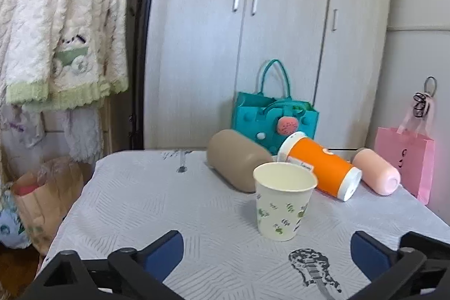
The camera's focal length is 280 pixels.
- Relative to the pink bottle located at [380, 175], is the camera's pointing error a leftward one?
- yes
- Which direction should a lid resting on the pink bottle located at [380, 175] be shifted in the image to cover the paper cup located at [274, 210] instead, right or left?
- left
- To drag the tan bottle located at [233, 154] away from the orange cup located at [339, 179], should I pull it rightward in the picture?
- no
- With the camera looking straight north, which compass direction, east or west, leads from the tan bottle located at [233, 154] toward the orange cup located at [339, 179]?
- east
